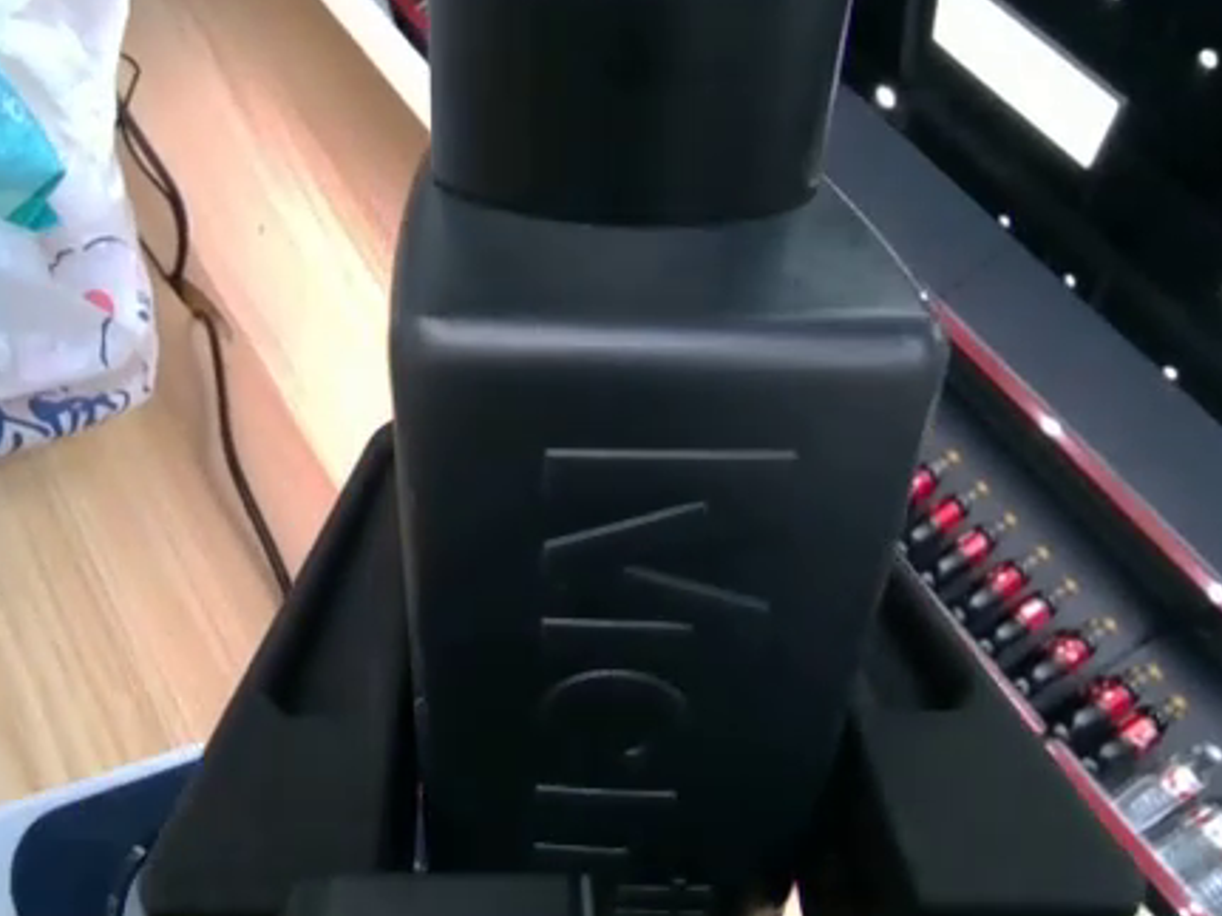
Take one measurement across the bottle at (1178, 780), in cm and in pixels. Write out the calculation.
Actual span ≈ 22.7 cm
Endpoints: (1124, 816), (1221, 752)
Span in pixels = √((1221 − 1124)² + (816 − 752)²) = 116 px
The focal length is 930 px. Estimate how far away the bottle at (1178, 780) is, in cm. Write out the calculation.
Depth = focal length × actual span ÷ span in pixels = 930 × 22.7 ÷ 116 = 182.0 cm
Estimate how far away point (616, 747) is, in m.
0.072
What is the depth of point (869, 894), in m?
0.070
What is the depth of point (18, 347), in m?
0.258
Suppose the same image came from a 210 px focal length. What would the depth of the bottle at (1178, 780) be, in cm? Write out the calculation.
Depth = focal length × actual span ÷ span in pixels = 210 × 22.7 ÷ 116 = 41.1 cm
